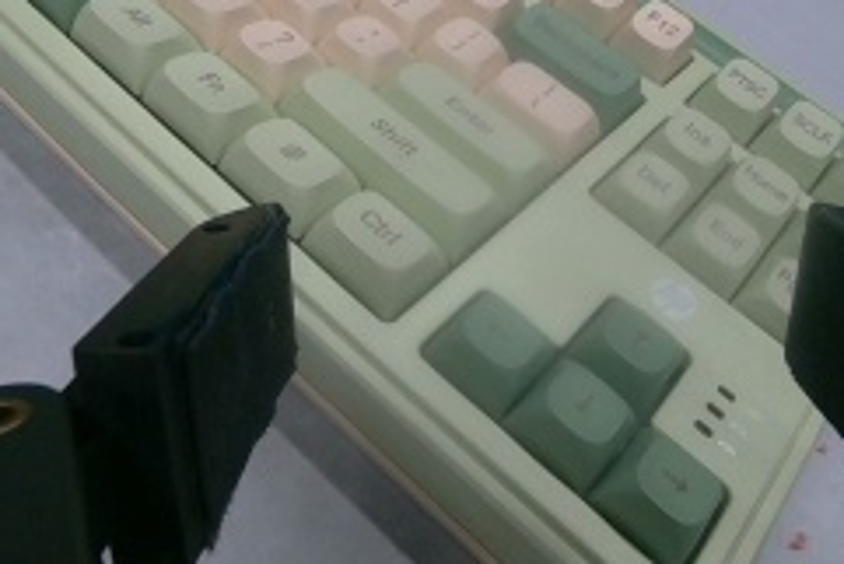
Q: How wide must the gripper open to fit around the Ctrl key @ 365,243?
A: ~2.3 cm
Q: How far is the Ctrl key @ 365,243 located from the keyboard @ 274,15?
A: ~6.9 cm
Q: What depth would a depth sensor at the camera report for the keyboard?
A: ~17.5 cm
Q: How far away does the Ctrl key @ 365,243 sit from the point where this was shot?
A: ~13.9 cm
